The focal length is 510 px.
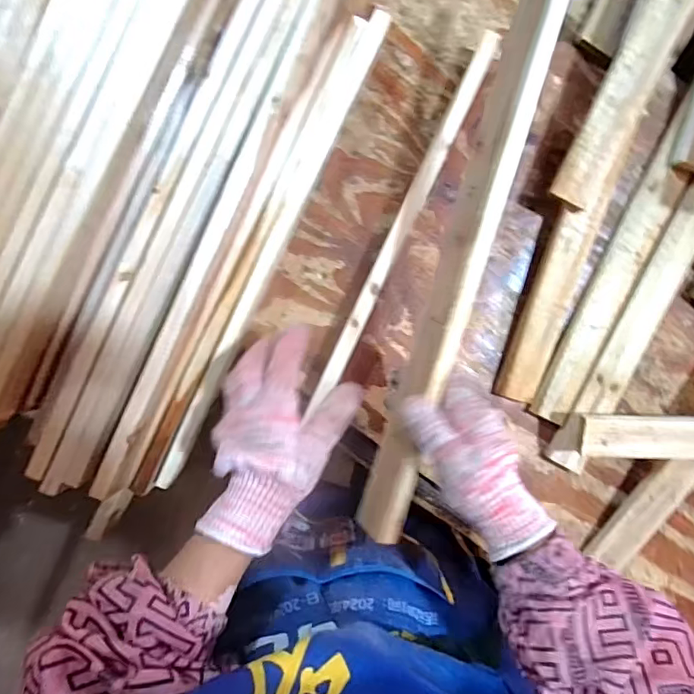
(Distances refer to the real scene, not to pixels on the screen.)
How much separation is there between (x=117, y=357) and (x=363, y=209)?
273 mm

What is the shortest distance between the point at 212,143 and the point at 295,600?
0.390m

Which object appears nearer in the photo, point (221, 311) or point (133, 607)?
point (133, 607)

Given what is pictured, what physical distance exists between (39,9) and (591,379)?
23.87 inches

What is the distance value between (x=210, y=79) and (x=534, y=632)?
49.8 cm

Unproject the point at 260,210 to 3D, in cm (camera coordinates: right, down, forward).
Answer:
(-8.1, -13.0, 49.2)

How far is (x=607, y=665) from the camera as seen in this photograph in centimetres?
31.0

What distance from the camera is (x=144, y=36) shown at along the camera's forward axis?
1.463ft

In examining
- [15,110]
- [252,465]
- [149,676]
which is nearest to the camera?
[149,676]

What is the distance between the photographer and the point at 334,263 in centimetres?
53.2

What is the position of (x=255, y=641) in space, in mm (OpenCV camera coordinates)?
(-70, 230, 403)

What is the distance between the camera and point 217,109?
44.8 cm

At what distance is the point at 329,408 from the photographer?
1.282ft

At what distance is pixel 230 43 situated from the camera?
0.443m

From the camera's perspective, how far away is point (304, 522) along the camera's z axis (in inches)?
21.92

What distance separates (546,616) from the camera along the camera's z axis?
324mm

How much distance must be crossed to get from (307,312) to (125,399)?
0.619ft

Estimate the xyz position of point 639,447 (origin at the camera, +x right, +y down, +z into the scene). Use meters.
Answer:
(0.291, 0.100, 0.483)

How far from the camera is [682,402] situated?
0.545 m

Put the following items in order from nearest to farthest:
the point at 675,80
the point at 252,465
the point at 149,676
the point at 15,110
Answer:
the point at 149,676, the point at 252,465, the point at 15,110, the point at 675,80

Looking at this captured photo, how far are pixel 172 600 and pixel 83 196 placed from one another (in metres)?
0.337

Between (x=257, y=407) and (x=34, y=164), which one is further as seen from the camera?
(x=34, y=164)

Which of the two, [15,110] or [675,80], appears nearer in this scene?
[15,110]
